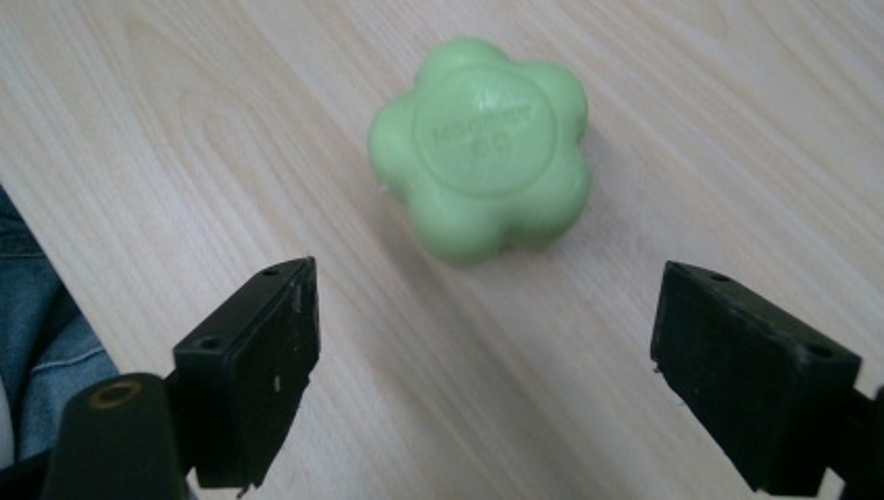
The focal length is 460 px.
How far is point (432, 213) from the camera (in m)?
0.12
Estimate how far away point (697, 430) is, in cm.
14.0
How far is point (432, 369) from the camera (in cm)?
14.5
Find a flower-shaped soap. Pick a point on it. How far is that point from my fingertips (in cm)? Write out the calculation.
Where the fingertips would meet: pixel (477, 276), depth ≈ 11.2 cm
Flower-shaped soap: pixel (476, 159), depth ≈ 11.8 cm
Forward = object depth − fingertip depth = 11.8 − 11.2 = 0.6 cm
Right of the fingertips ≈ 0.0 cm
Down from the fingertips ≈ -3.0 cm
Total distance = √(forward² + right² + down²) = √(0.6² + 0.0² + (-3.0)²) = 3.1 cm
